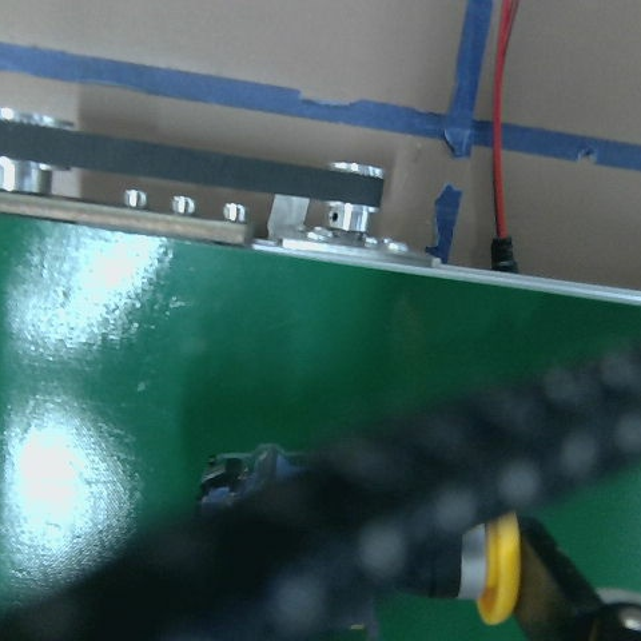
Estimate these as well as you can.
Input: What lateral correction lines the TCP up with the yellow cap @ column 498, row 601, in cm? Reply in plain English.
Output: The TCP must translate sideways to align with the yellow cap @ column 498, row 601, by 3.3 cm to the right.
